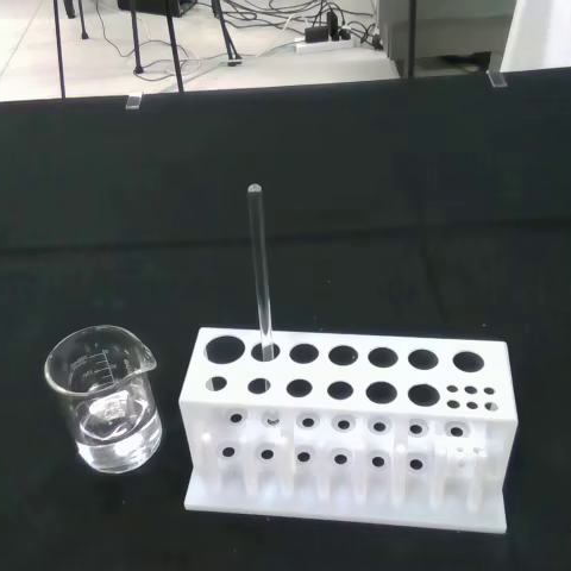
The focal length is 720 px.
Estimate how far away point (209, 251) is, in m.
0.756
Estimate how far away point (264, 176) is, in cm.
85.2
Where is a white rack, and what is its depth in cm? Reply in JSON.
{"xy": [346, 433], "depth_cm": 50.9}
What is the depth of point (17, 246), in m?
0.775
